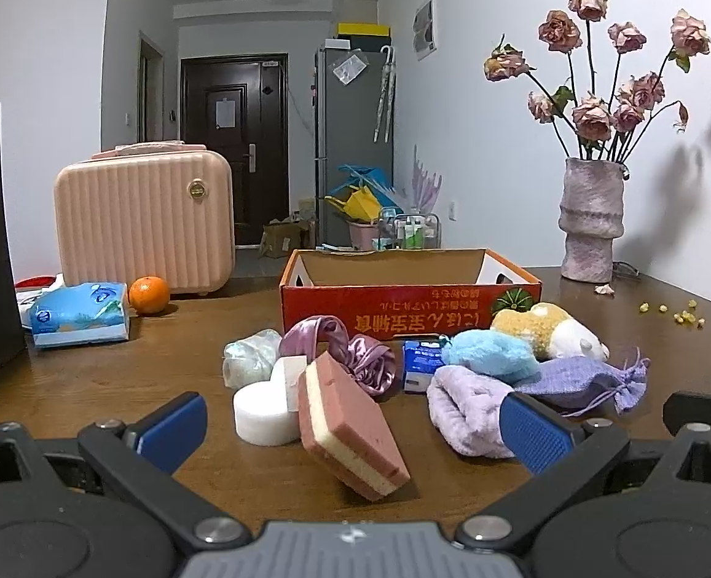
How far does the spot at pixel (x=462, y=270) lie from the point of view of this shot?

approx. 78 centimetres

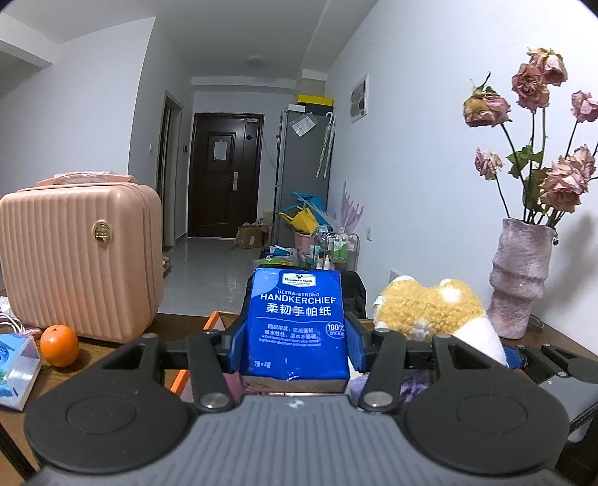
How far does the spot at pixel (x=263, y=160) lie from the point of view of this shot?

approx. 450 centimetres

